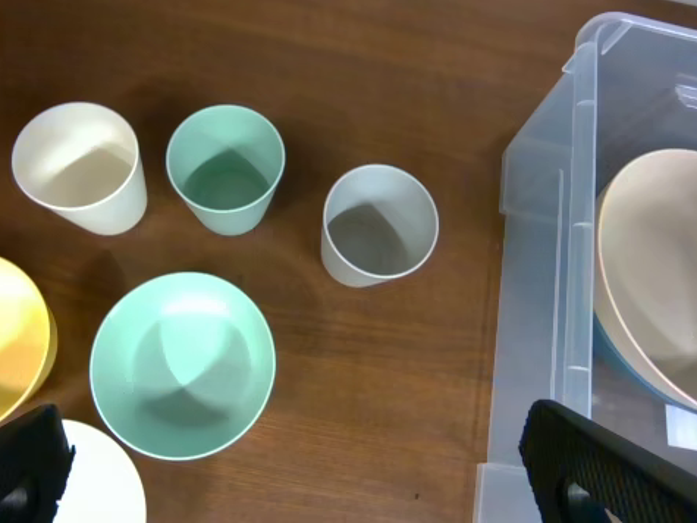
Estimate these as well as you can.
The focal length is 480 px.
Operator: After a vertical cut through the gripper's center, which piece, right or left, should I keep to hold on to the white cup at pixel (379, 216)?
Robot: Right.
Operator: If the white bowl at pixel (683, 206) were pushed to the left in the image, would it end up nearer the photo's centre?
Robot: Yes.
